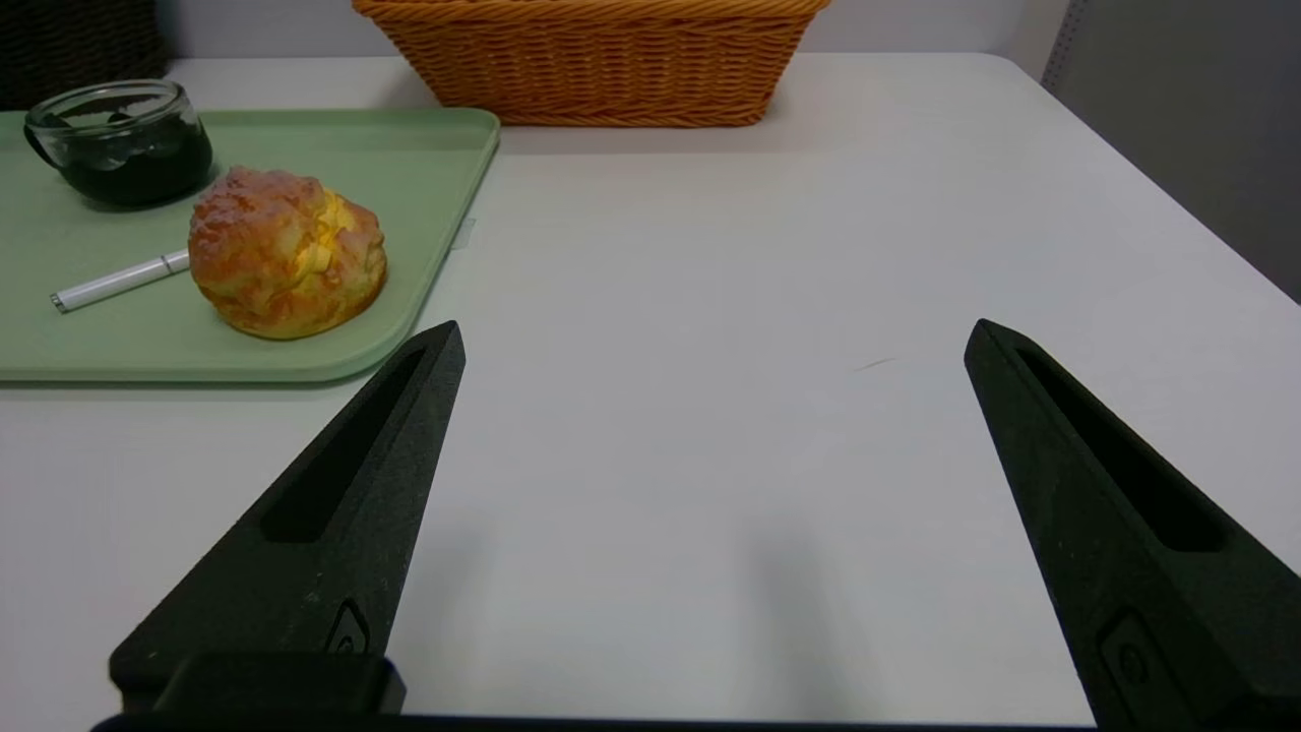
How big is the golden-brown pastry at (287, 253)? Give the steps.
Physical size ~ 6.9 cm
Opposite edges: (278, 339), (296, 176)
Size in pixels = sqrt((296 - 278)**2 + (339 - 176)**2) = 164 px
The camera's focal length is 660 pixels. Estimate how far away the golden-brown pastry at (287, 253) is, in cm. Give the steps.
Depth = focal length * physical size / size in pixels = 660 * 6.9 / 164 = 27.8 cm
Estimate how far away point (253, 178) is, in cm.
27.2
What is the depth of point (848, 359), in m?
0.275
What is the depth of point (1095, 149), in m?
0.426
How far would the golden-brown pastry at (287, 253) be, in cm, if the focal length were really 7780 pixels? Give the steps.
Depth = focal length * physical size / size in pixels = 7780 * 6.9 / 164 = 327.3 cm
